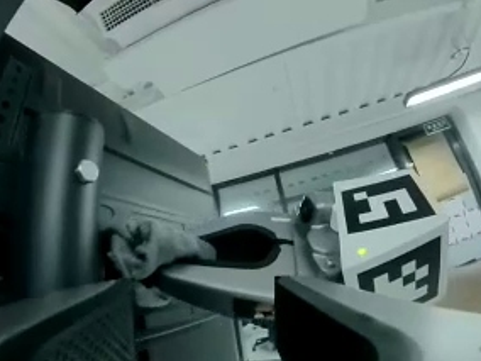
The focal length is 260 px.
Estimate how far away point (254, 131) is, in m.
3.158
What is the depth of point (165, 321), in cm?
20.9
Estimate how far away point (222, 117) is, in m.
2.774
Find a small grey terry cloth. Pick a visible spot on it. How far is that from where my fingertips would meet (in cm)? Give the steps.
Where the fingertips would meet: at (223, 274), depth ~ 11.0 cm
Small grey terry cloth: at (148, 244), depth ~ 16.1 cm
Forward = object depth - fingertip depth = 16.1 - 11.0 = 5.1 cm
Right of the fingertips ~ -4.6 cm
Down from the fingertips ~ 0.5 cm
Straight-line distance = sqrt(forward**2 + right**2 + down**2) = sqrt(5.1**2 + (-4.6)**2 + 0.5**2) = 6.9 cm
